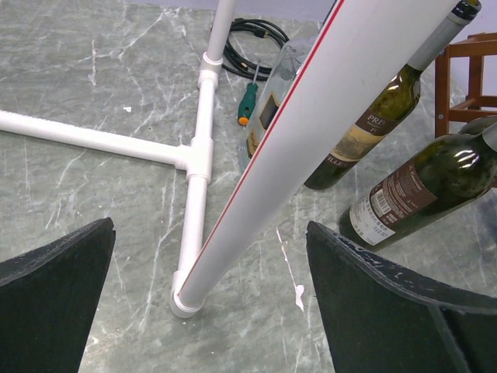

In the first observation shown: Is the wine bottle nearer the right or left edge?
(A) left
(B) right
(B)
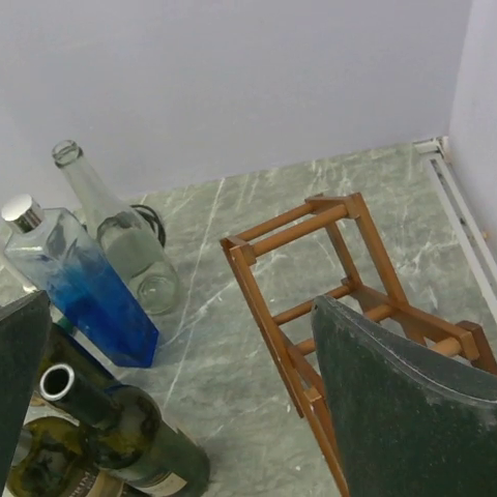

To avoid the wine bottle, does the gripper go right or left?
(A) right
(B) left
(A)
